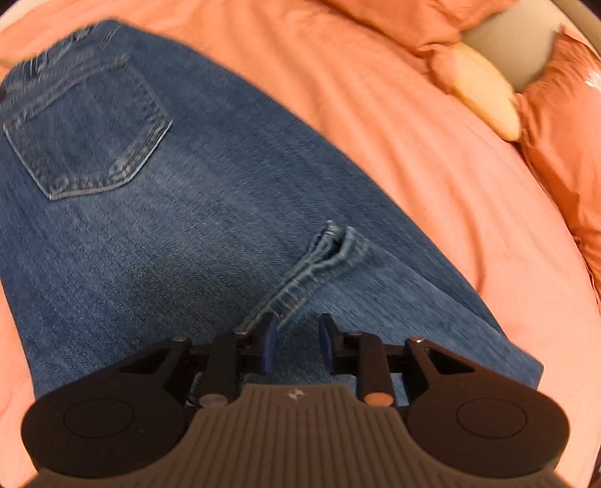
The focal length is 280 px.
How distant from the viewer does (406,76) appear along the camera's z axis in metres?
0.37

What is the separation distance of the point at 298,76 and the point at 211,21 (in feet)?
0.68

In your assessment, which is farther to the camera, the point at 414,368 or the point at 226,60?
the point at 226,60

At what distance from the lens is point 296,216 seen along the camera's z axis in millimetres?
211

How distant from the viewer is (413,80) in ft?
1.24

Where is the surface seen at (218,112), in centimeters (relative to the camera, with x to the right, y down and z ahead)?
(-7.6, -12.9, 23.3)

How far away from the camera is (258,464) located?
1.47 inches

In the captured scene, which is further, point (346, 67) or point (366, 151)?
point (346, 67)

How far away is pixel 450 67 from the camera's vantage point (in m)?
0.38

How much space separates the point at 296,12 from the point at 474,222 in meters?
0.48

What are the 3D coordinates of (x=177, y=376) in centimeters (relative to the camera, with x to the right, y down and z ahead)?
(-3.4, 3.6, 6.7)

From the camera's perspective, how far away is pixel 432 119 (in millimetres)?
338

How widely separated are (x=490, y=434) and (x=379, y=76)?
0.44 meters

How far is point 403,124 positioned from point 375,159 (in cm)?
9.5

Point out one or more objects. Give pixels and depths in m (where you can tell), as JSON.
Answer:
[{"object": "yellow cushion", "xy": [484, 94], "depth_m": 0.385}, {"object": "leg hem", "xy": [323, 255]}]

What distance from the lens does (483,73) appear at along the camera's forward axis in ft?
1.31

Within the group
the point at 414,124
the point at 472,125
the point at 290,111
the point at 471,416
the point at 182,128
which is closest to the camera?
the point at 471,416

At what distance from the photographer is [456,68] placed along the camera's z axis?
38.5 cm
